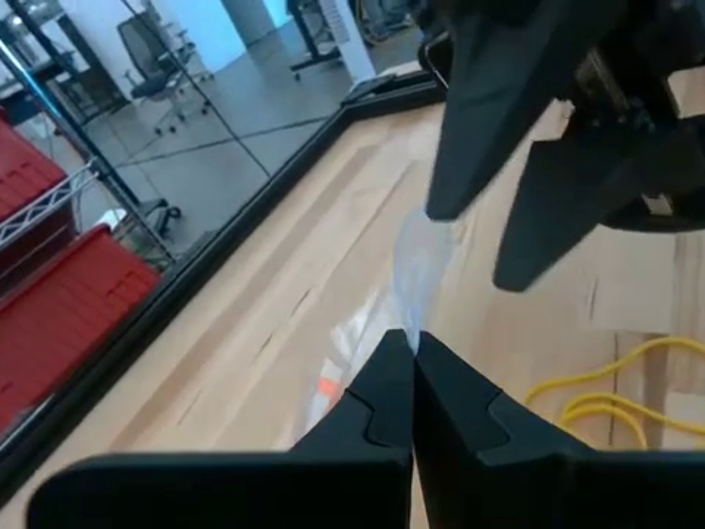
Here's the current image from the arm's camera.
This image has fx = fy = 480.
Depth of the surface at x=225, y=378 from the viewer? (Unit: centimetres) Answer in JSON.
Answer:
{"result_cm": 31.7}
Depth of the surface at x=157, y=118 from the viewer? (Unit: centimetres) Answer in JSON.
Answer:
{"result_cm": 471.5}
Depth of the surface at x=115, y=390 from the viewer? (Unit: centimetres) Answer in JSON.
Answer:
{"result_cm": 36.4}
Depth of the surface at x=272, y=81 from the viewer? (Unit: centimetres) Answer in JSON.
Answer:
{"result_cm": 480.7}
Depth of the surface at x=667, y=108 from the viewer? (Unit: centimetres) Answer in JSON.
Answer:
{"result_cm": 15.6}
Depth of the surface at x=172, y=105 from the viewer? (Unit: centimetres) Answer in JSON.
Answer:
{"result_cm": 477.2}
